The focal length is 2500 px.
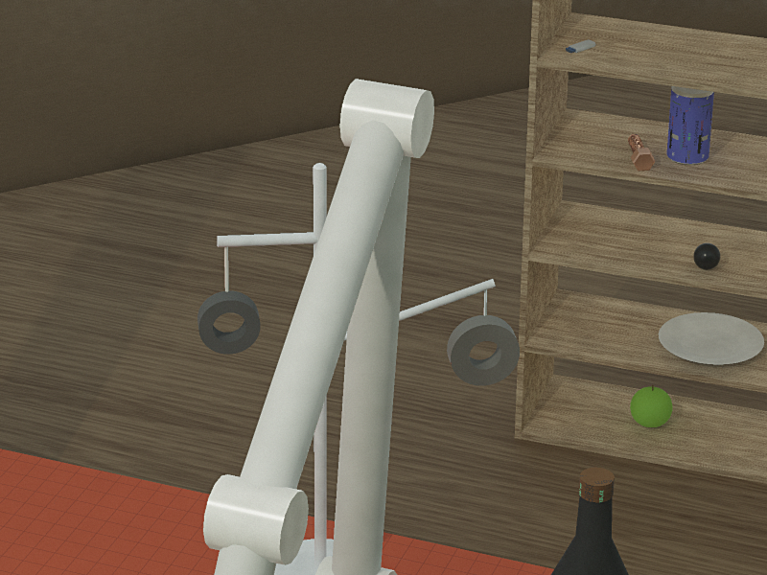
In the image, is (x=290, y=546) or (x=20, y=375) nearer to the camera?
(x=290, y=546)

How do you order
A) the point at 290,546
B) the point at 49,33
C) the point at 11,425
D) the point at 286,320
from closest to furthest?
the point at 290,546
the point at 11,425
the point at 286,320
the point at 49,33

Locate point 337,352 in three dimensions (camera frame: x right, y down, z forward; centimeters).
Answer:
(-3.6, 5.1, 195.4)

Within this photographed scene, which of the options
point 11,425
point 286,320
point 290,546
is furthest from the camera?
point 286,320

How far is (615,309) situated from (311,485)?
60.2 cm

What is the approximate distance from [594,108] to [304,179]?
2.324ft

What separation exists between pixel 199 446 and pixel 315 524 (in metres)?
1.633

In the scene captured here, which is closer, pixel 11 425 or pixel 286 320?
pixel 11 425

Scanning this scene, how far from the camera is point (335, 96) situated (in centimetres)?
521.4

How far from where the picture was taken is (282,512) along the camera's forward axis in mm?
1859

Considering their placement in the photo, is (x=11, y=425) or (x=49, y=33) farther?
(x=49, y=33)

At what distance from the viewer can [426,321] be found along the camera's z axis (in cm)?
451.2

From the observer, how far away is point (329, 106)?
5.219 meters

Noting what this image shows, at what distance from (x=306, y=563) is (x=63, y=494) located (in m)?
0.302

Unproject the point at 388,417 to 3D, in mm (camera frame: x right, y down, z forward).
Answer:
(5, 112, 2147)

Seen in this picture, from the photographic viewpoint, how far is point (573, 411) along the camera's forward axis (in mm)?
4221

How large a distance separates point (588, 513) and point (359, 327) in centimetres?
26.7

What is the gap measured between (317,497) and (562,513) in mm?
1517

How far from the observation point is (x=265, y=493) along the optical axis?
1873 mm

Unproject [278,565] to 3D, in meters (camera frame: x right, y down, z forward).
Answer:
(-0.107, 0.285, 2.552)

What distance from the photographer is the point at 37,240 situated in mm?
4777

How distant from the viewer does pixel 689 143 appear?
3881 mm

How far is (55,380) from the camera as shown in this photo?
4314 mm
